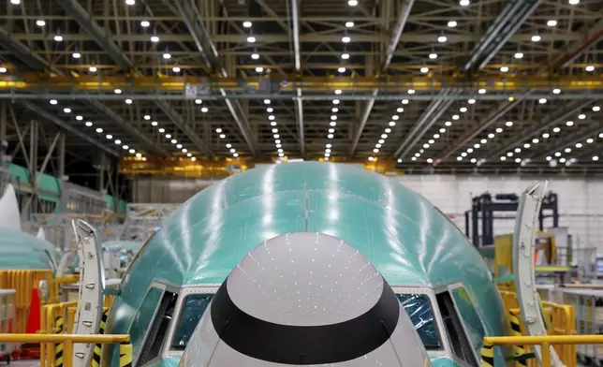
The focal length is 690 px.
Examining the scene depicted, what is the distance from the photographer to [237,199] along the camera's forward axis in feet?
24.3

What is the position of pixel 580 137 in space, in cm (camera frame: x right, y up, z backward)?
(2109, 350, -5188)

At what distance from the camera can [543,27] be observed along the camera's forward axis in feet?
102

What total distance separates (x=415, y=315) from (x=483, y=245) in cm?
4426

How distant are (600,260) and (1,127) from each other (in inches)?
1623

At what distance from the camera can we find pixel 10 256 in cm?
2745

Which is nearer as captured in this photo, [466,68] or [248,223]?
[248,223]

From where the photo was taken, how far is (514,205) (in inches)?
1914

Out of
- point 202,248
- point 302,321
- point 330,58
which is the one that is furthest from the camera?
point 330,58

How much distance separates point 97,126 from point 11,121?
7.14 metres

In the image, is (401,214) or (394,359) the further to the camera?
(401,214)

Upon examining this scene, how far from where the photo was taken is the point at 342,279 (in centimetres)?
387

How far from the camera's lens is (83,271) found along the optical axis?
7.34 metres

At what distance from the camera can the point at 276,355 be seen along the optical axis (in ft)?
11.5

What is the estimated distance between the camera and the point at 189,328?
19.1 feet

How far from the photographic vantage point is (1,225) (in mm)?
30281

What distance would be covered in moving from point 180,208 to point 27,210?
44299 mm

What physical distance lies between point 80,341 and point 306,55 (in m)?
32.7

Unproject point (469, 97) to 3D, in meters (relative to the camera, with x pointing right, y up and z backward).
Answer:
(9.12, 4.65, -37.28)

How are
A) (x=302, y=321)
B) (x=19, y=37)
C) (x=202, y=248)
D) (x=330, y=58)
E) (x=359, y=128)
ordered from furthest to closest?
(x=359, y=128)
(x=330, y=58)
(x=19, y=37)
(x=202, y=248)
(x=302, y=321)

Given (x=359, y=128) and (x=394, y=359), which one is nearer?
(x=394, y=359)

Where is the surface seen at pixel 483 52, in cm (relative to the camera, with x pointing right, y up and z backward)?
(893, 641, -3372)

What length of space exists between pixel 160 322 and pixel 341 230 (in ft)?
5.96
